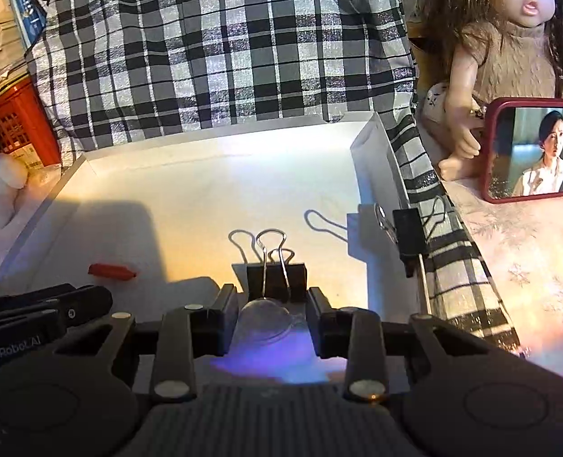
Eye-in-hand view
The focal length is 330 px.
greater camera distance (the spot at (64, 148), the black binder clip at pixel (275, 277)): the spot at (64, 148)
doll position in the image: (512, 30)
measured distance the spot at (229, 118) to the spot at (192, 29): 96 mm
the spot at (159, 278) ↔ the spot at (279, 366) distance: 106 mm
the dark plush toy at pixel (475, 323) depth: not found
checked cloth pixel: (207, 39)
